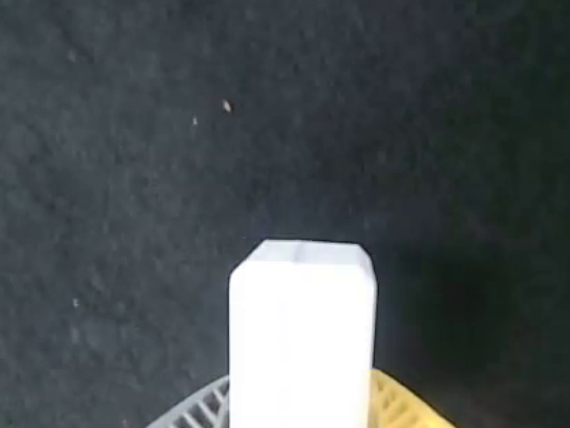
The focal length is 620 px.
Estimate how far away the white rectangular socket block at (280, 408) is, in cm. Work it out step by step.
Actual span ≈ 2.3 cm
Edge pixels: (229, 408), (367, 408)
Span in the image = 367 − 229 = 138 px
Distance = focal length × actual span ÷ span in the image = 620 × 2.3 ÷ 138 = 10.3 cm
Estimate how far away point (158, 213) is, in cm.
12.8
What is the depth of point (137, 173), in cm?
12.7
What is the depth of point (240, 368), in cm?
10.4
